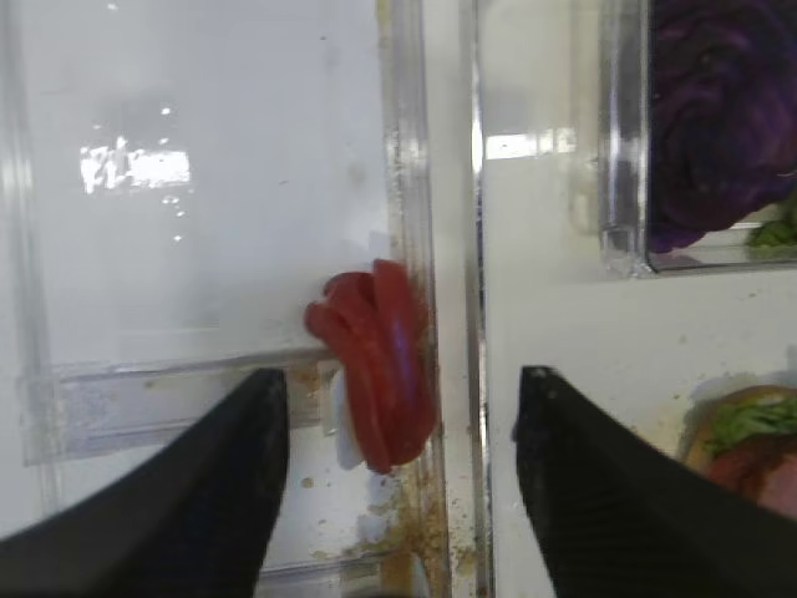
Operator: the red tomato slice @ [325, 324] less than 6.2 cm from the end effector fingertips
Reply YES or NO.
Robot: NO.
Operator: my fingertips and the dark purple cabbage: how far apart in centimeters?
Robot: 21.3 cm.
